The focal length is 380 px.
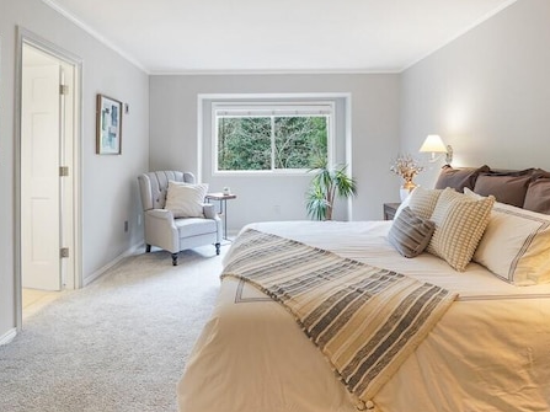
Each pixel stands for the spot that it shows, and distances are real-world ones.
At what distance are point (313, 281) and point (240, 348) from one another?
48 centimetres

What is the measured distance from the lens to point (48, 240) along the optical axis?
137 inches

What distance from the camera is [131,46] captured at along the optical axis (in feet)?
13.6

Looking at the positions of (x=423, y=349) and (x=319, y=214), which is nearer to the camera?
(x=423, y=349)

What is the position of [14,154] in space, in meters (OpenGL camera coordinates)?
(-1.77, 0.35, -2.56)

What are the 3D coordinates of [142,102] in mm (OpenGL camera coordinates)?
(-1813, 1410, -5144)

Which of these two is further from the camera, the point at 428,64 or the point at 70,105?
the point at 428,64

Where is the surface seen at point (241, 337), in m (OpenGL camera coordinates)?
(-0.13, -0.51, -1.49)

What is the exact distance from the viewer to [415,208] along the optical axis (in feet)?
8.57

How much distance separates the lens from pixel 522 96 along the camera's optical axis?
285cm

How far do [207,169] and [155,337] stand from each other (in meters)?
3.68

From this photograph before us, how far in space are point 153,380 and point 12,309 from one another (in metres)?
1.28

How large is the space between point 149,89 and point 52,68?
6.79 feet

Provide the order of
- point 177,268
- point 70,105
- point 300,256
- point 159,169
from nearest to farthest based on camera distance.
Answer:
point 300,256, point 70,105, point 177,268, point 159,169

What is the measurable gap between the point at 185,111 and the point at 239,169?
123 centimetres

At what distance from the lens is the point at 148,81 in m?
5.35

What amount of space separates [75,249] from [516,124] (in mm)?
3858

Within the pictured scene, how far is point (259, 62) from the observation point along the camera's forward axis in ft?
15.8

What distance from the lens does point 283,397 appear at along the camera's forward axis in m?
1.49

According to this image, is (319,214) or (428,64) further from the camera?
(319,214)

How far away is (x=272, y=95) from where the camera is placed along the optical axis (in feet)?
17.8

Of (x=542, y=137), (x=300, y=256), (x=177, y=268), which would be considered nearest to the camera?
(x=300, y=256)

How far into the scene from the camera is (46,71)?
11.1 feet
